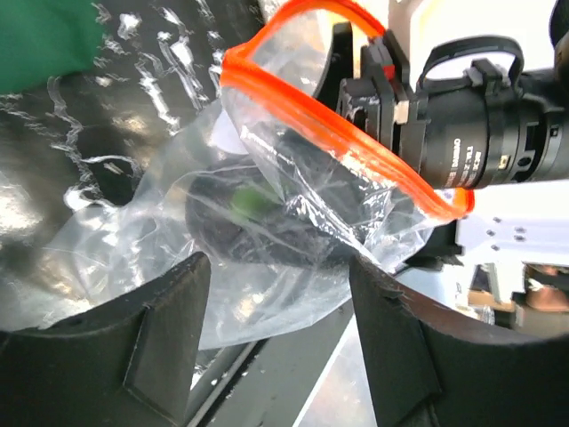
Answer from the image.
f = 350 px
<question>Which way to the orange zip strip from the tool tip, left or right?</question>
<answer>right</answer>
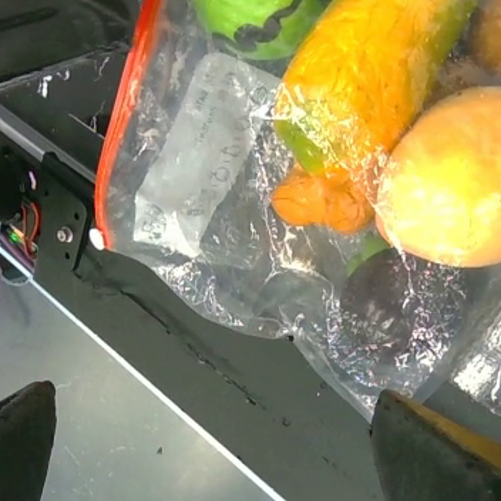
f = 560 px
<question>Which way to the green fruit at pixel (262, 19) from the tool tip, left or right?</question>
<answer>right</answer>
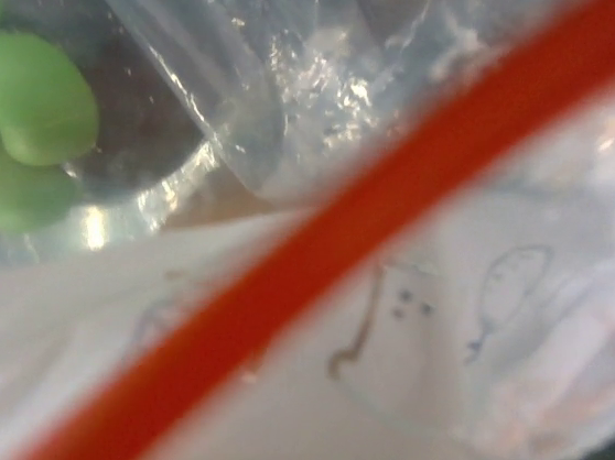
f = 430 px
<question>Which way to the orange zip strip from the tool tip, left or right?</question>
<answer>right</answer>
